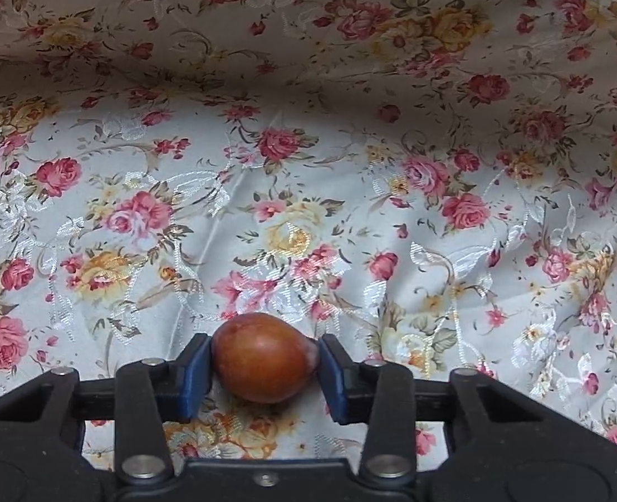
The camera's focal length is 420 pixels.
point column 547, row 476 vs point column 377, row 132 nearer: Point column 547, row 476.
point column 53, row 303 camera distance: 152 mm.
which farther point column 392, row 178 or point column 38, row 285: Point column 392, row 178.
sensor-to-point column 110, row 253 distance: 166 mm.
